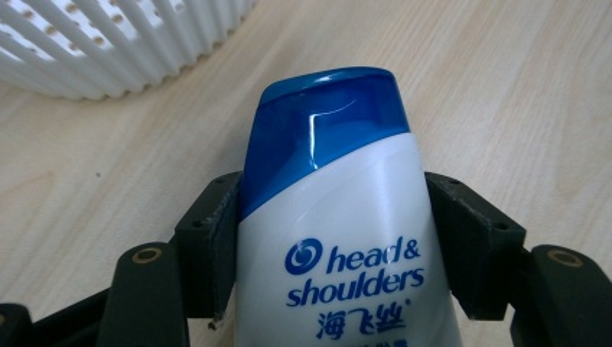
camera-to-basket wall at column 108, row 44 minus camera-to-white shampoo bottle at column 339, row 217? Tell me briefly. 2.2 centimeters behind.
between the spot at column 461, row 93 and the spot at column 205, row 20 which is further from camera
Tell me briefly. Farther: the spot at column 461, row 93
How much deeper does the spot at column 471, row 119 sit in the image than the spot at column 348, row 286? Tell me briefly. Roughly 6.3 centimeters farther from the camera.
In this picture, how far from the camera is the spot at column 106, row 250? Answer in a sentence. It's 10.9 centimeters away.
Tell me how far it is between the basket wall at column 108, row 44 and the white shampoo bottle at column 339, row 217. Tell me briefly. 8.1 centimeters
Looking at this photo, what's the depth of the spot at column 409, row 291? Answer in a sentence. It's roughly 6.5 centimeters from the lens.
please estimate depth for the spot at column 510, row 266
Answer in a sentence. I'd estimate 6.6 centimeters.
